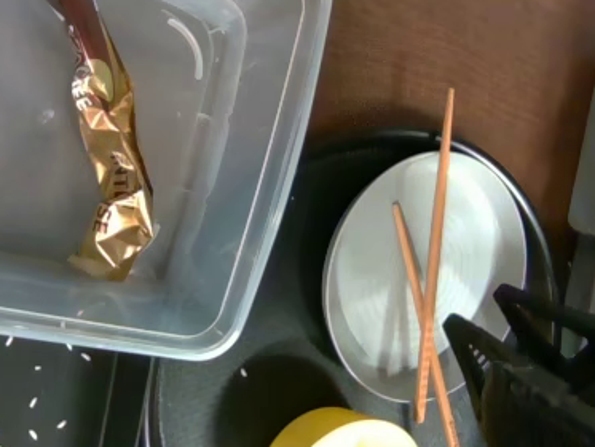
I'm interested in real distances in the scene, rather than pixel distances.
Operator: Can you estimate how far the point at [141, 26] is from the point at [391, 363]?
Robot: around 299 millimetres
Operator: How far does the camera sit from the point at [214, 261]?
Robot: around 258 millimetres
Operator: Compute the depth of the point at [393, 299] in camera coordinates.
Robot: around 402 millimetres
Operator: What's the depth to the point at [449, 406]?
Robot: around 405 millimetres
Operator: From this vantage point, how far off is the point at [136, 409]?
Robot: around 310 millimetres
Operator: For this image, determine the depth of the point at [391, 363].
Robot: around 410 millimetres
